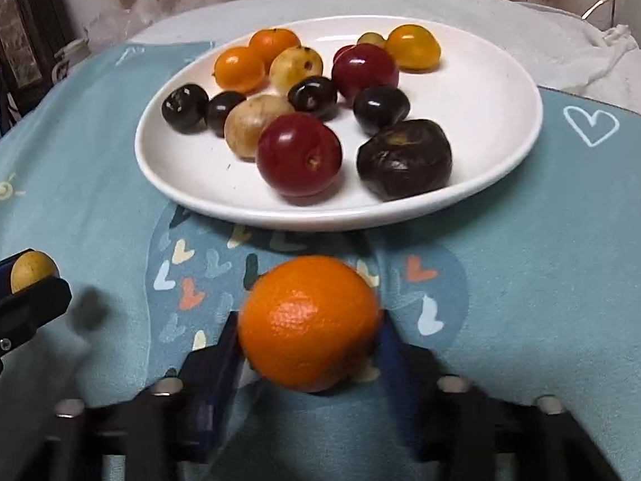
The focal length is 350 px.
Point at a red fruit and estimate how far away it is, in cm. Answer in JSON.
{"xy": [298, 151], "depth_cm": 14.2}
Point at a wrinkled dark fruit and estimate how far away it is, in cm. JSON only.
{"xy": [407, 159], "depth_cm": 13.6}
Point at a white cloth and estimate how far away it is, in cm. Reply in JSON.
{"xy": [566, 55], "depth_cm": 24.0}
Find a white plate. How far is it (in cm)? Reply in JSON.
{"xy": [485, 101], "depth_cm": 18.7}
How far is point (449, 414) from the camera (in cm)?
6.8
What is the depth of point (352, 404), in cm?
10.8
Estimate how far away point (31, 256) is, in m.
0.112
